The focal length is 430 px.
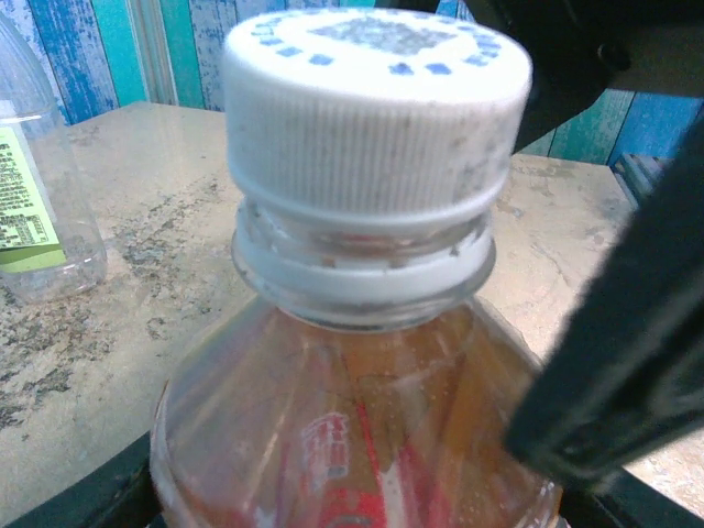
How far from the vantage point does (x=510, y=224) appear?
408mm

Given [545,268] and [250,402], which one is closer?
[250,402]

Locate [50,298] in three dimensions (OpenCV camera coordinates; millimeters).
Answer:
(-207, 23, 289)

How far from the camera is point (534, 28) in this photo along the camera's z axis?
0.320ft

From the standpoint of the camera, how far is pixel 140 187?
434 millimetres

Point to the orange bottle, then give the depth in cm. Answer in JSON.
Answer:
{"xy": [352, 440], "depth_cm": 6.1}

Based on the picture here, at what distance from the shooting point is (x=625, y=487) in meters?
0.062

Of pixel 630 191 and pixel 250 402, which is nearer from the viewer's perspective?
pixel 250 402

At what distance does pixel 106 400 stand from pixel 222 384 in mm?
198

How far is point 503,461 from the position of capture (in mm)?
64

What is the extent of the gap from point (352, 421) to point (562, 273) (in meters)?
0.331

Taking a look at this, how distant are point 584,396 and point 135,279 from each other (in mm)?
326

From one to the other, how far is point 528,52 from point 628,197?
48.2 cm

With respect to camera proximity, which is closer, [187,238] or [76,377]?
[76,377]

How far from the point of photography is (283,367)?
0.066 metres

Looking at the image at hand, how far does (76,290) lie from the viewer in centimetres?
29.7

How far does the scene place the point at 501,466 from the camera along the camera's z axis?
0.063m

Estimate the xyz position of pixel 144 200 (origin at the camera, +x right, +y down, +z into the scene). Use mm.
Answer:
(-202, -62, 413)
